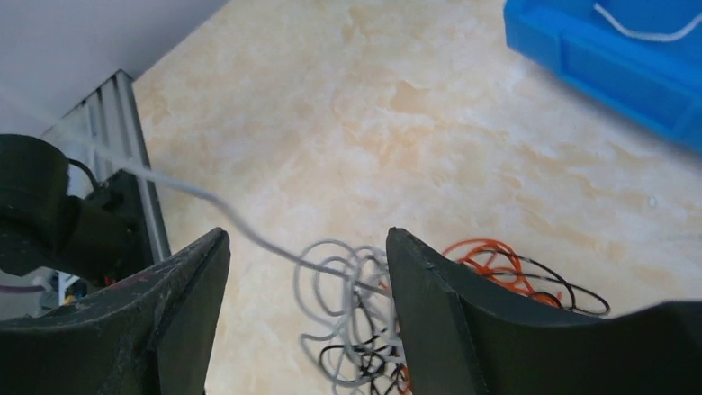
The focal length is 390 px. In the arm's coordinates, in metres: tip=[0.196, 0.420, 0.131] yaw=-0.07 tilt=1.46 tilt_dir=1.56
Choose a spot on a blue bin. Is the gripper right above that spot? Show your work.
Blue bin: at (642, 75)
Spot straight below the gripper: (394, 310)
Error right in the picture: about 0.148 m
Error up in the picture: about 0.080 m
Picture right, in the arm's axes = (cos(yaw), sin(yaw)) = (cos(-0.07), sin(-0.07)) = (0.998, -0.070)
Picture up, in the arm's axes = (-sin(yaw), cos(yaw)) = (0.070, 0.998)
Move = error right * picture right + error up * picture up = 0.148 * (0.998, -0.070) + 0.080 * (0.070, 0.998) = (0.153, 0.069) m
Goal = tip + move = (0.196, 0.420) + (0.153, 0.069) = (0.349, 0.489) m
Distance to move = sqrt(0.153^2 + 0.069^2) = 0.168 m
Lined up (within 0.02 m)? 0.168 >= 0.02, so no
